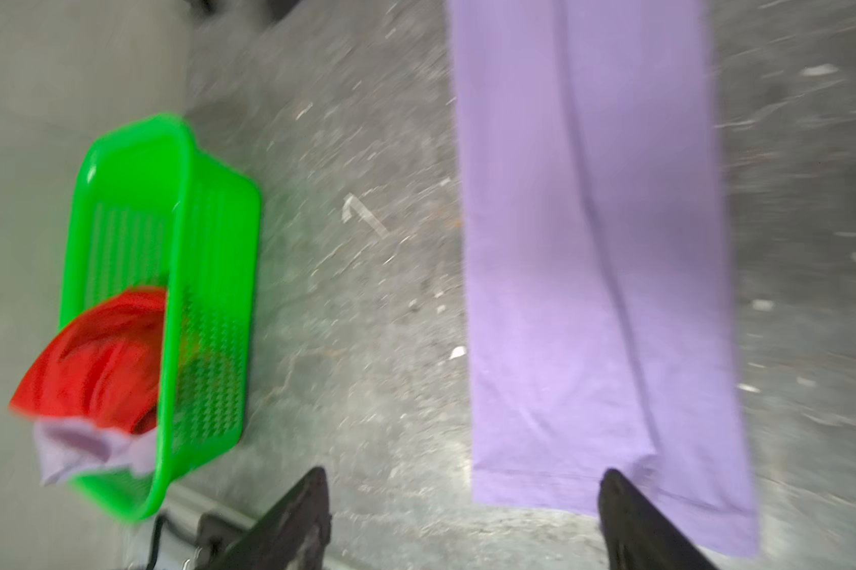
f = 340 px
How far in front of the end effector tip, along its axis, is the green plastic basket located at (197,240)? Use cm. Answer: 26.0
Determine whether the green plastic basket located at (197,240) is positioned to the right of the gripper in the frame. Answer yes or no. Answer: No.
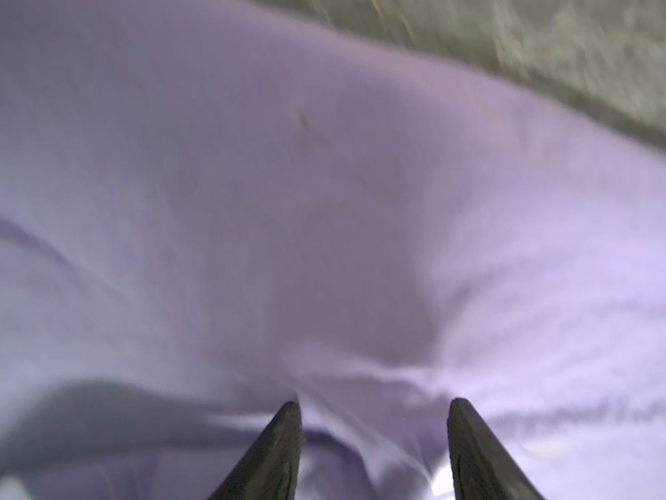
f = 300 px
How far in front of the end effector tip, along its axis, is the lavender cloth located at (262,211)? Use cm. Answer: 2.2
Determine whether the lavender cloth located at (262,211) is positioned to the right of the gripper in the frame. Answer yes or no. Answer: No.
